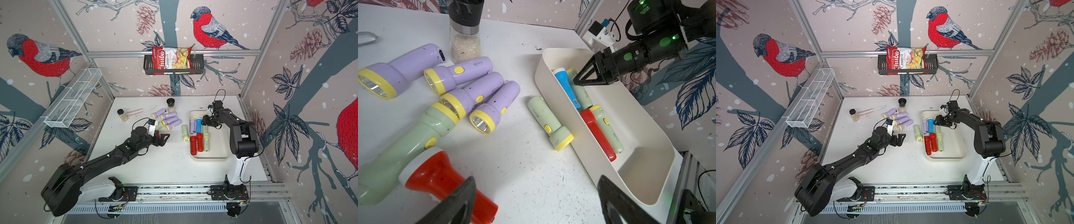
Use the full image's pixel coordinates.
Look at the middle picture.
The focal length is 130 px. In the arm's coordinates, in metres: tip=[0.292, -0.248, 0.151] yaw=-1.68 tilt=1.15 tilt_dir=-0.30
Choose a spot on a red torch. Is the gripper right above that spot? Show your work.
Red torch: at (435, 178)
Spot straight below the gripper: (502, 195)
Error right in the image ≈ -0.087 m
Error up in the image ≈ 0.011 m
Image right, in the arm's axes = (cos(yaw), sin(yaw)) = (cos(-1.68), sin(-1.68)) = (-0.109, -0.994)
Image up, in the arm's axes = (-sin(yaw), cos(yaw)) = (0.994, -0.109)
Move = error right × image right + error up × image up = -0.087 × (-0.109, -0.994) + 0.011 × (0.994, -0.109) = (0.020, 0.085) m
New position = tip + move = (0.292, -0.248) + (0.020, 0.085) = (0.312, -0.163) m
Distance to move = √(0.020² + 0.085²) = 0.087 m
Lined up (within 0.02 m)? 0.087 ≥ 0.02, so no
